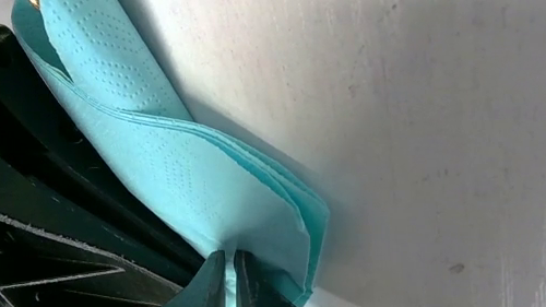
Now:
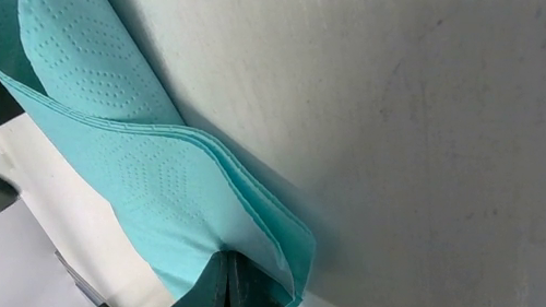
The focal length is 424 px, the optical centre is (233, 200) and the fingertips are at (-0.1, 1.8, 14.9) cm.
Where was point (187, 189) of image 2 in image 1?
[192, 184]
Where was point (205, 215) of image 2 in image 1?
[212, 211]
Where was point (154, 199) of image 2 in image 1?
[163, 190]
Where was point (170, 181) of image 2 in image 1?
[176, 175]
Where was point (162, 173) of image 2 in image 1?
[167, 165]
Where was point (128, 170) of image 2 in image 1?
[138, 159]
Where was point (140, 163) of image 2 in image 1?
[147, 153]
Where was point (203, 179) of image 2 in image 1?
[207, 172]
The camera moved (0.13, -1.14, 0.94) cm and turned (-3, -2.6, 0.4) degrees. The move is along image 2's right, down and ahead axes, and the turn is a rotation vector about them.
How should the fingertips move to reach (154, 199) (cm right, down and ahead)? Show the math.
In image 1: (163, 190)
Lens distortion: small
With the camera's turn undone = (163, 190) rotated by (3, 2.6, -0.4) degrees = (182, 168)
Disparity in y = 168 - 199 = -31 px
Pixels from centre = 168 - 200 = -32 px
Depth = (focal length · move down - pixels from centre · move ahead) / disparity = (424 · (-1.14) - (-32) · 0.94) / (-31) = (-483.36 - (-30.08)) / (-31) = -453.28 / (-31) = 14.6 cm
Right of the camera = (x - centre x) · depth / focal length = (154 - 233) · 14.6 / 424 = -2.7 cm
Down from the camera = (y - centre y) · depth / focal length = (199 - 200) · 14.6 / 424 = 0.0 cm
Offset = (right, down, depth) - fingertips = (-2.7, 0.0, 14.6) - (-0.1, 1.8, 14.9) = (-2.6, -1.8, -0.3) cm
Would closing now pinch that exact spot? maybe
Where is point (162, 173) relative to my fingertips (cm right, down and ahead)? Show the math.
In image 1: (167, 165)
Lens distortion: small
With the camera's turn undone = (167, 165) rotated by (3, 2.6, -0.4) degrees = (186, 143)
Disparity in y = 143 - 173 = -30 px
Pixels from centre = 143 - 200 = -57 px
Depth = (focal length · move down - pixels from centre · move ahead) / disparity = (424 · (-1.14) - (-57) · 0.94) / (-30) = (-483.36 - (-53.58)) / (-30) = -429.78 / (-30) = 14.3 cm
Right of the camera = (x - centre x) · depth / focal length = (162 - 233) · 14.3 / 424 = -2.4 cm
Down from the camera = (y - centre y) · depth / focal length = (173 - 200) · 14.3 / 424 = -0.9 cm
Offset = (right, down, depth) - fingertips = (-2.4, -0.9, 14.3) - (-0.1, 1.8, 14.9) = (-2.3, -2.7, -0.6) cm
Would closing now pinch that exact spot? no
